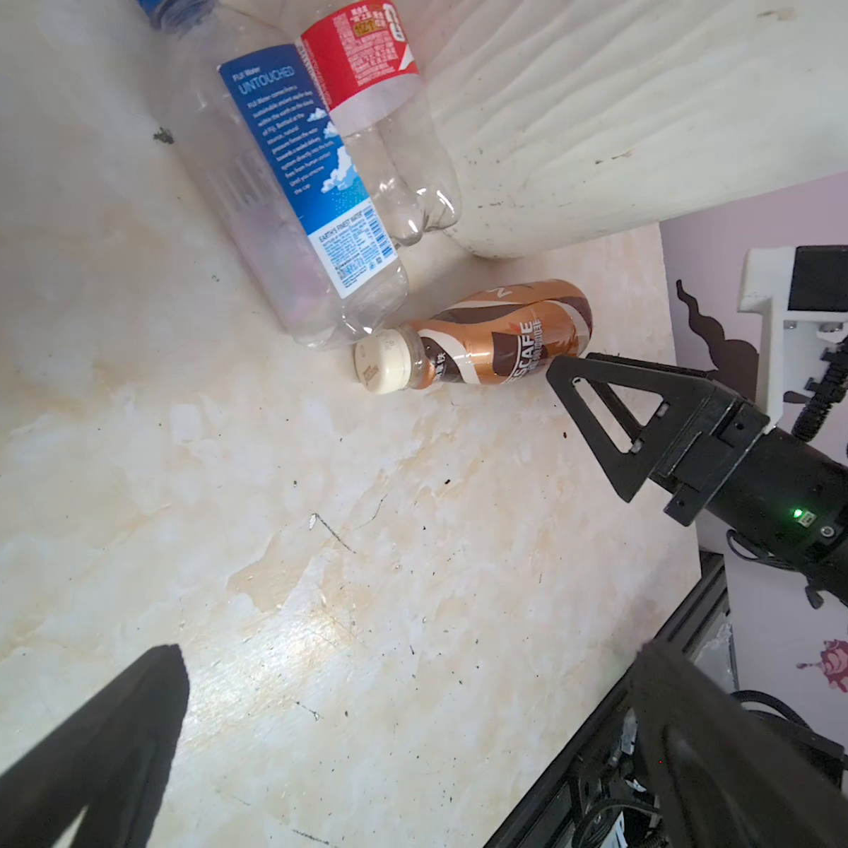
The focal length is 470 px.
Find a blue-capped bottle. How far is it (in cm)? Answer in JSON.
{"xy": [258, 143], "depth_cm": 18.1}
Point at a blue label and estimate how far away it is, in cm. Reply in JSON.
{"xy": [273, 90], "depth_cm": 18.2}
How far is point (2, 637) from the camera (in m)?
0.163
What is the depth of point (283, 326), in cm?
24.0
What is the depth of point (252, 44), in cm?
18.2
